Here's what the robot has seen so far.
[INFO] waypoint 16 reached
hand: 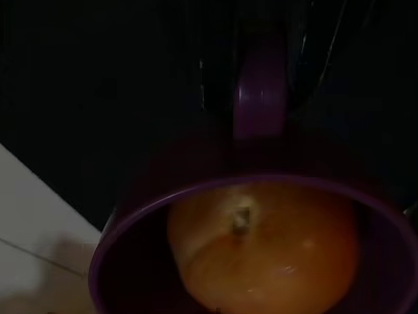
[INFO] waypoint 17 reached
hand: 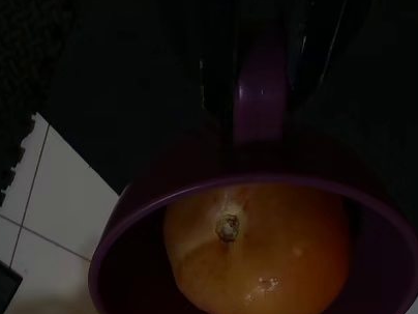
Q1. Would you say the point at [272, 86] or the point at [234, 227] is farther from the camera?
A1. The point at [234, 227].

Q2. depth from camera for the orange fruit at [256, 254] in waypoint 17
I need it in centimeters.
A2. Roughly 12.9 centimeters.

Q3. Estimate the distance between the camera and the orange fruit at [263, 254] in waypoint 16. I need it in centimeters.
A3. Roughly 11.7 centimeters.

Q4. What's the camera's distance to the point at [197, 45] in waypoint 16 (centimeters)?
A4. Roughly 7.6 centimeters.

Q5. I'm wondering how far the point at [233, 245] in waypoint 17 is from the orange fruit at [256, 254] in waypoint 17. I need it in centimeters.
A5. Roughly 0.8 centimeters.

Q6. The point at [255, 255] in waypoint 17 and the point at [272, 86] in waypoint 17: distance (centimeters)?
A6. Roughly 6.2 centimeters.

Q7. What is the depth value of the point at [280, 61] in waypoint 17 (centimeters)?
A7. Roughly 8.6 centimeters.

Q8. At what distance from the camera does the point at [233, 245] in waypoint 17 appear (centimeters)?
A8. Roughly 13.1 centimeters.

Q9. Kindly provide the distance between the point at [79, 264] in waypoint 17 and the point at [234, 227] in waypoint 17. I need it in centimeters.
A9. Roughly 60.5 centimeters.

